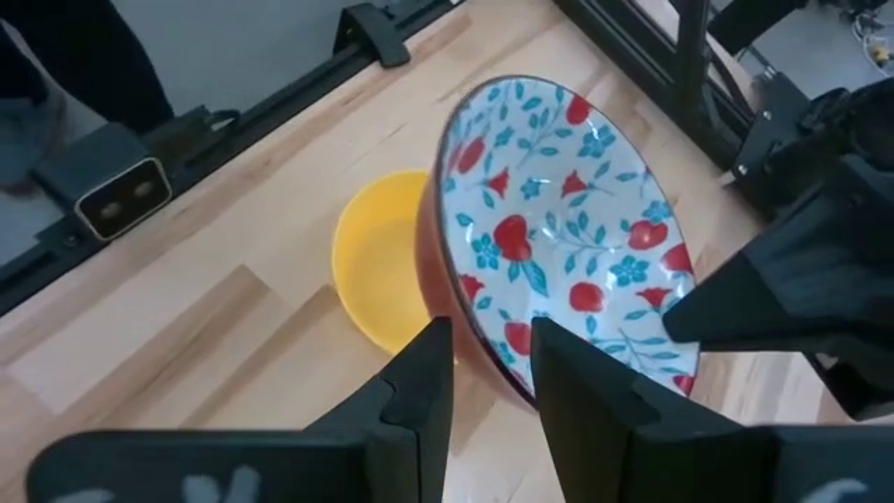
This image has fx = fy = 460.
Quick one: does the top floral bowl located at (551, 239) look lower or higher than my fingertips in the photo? Higher.
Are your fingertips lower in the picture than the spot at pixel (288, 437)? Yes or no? No.
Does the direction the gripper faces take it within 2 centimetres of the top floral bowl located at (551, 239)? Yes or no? No.
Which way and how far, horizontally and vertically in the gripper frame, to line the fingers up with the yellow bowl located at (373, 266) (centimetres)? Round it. left: 6; down: 6
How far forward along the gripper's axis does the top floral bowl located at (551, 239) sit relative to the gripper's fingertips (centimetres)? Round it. 8
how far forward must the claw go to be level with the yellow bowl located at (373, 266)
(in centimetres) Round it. 18
